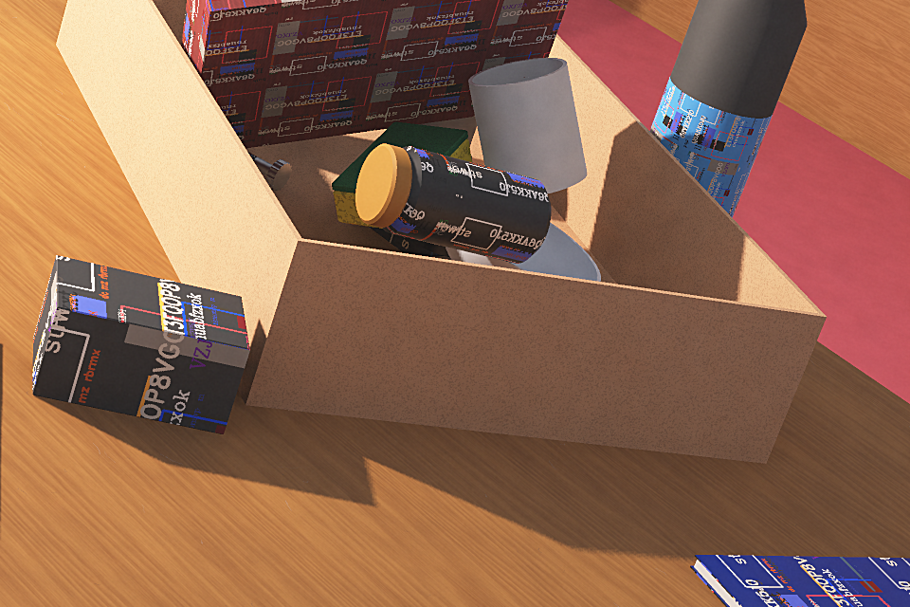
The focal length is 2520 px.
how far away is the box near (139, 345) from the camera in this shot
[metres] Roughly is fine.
From the look of it, the box near (139, 345) is 1.5 m from the camera.
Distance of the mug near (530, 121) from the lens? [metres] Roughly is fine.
Relative to the camera, the mug near (530, 121) sits at a depth of 1.8 m.
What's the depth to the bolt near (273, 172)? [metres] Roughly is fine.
From the lens, the bolt near (273, 172) is about 2.0 m away.
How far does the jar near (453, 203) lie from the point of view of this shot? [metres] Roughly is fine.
The camera's distance to the jar near (453, 203) comes out to 1.7 m.
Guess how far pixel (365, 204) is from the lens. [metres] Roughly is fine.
In this image, the depth of pixel (365, 204) is roughly 1.7 m.
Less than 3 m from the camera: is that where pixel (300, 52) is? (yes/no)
yes
